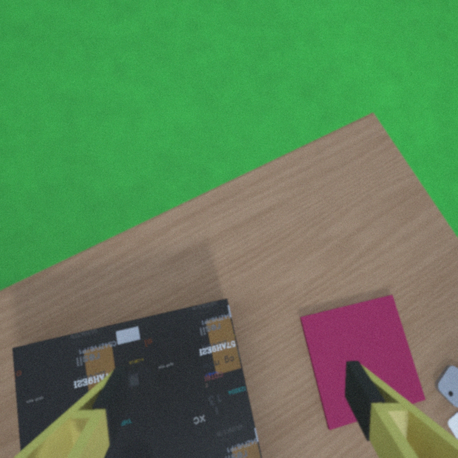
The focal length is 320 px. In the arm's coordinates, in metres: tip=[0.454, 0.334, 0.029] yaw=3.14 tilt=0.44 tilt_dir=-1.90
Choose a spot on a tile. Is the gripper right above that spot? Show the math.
Tile: at (361, 341)
Spot straight below the gripper: (214, 347)
Offset right in the picture ~ 0.114 m
Offset up in the picture ~ -0.003 m
Picture right, in the arm's axes = (cos(yaw), sin(yaw)) = (cos(3.14), sin(3.14)) = (-1.000, 0.002)
Picture up, in the arm's axes = (-sin(yaw), cos(yaw)) = (-0.002, -1.000)
Move = offset right * picture right + offset up * picture up = 0.114 * (-1.000, 0.002) + (-0.003) * (-0.002, -1.000) = (-0.114, 0.003) m
New position = tip + move = (0.454, 0.334) + (-0.114, 0.003) = (0.340, 0.337) m
Length of the move = sqrt((-0.114)**2 + 0.003**2) = 0.114 m
Lined up (within 0.02 m)? 0.114 >= 0.02, so no
